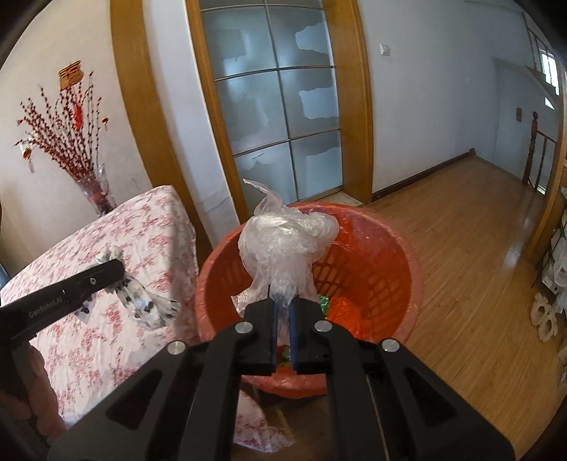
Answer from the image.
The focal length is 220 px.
What depth would a depth sensor at the camera report for the orange trash basket at (x=390, y=255)? A rough figure will do.
The distance from the camera to the orange trash basket at (x=390, y=255) comes out to 280 millimetres.

What's the z-distance of pixel (x=411, y=125) from the camera? A rough figure will do.
The camera sees pixel (x=411, y=125) at a depth of 1474 millimetres.

Along the camera's optical axis, how much farther is pixel (x=358, y=165) than pixel (x=386, y=326)? A rough figure will do.
The extra depth of pixel (x=358, y=165) over pixel (x=386, y=326) is 1293 millimetres.

When you look at this photo, can you tell me which of the two, pixel (x=212, y=95) or pixel (x=379, y=320), is positioned farther away from the camera that took it?
Comparing how far pixel (x=212, y=95) and pixel (x=379, y=320) are from the camera, the farther is pixel (x=212, y=95).

Work out whether pixel (x=149, y=281) or pixel (x=192, y=294) is the more distant one.
Between pixel (x=192, y=294) and pixel (x=149, y=281), the one that lies farther from the camera is pixel (x=192, y=294).

need distance the orange trash basket at (x=390, y=255) to pixel (x=192, y=294)
A rough figure will do.
The straight-line distance between the orange trash basket at (x=390, y=255) and pixel (x=192, y=294) is 305 millimetres.

what's the real distance pixel (x=411, y=125) to pixel (x=358, y=165)
A rough figure will do.
Taking depth into account, pixel (x=411, y=125) and pixel (x=358, y=165) are 670 millimetres apart.

